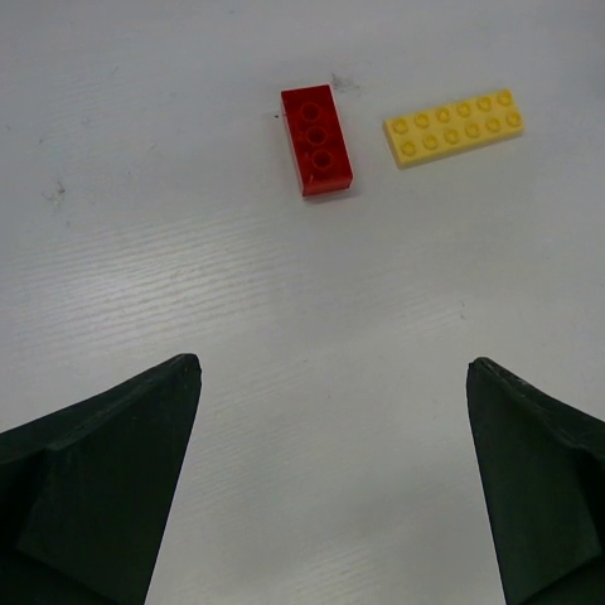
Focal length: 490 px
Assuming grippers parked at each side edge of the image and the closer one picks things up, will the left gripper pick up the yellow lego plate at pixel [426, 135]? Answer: no
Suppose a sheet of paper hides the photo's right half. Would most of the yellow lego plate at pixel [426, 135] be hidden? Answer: yes
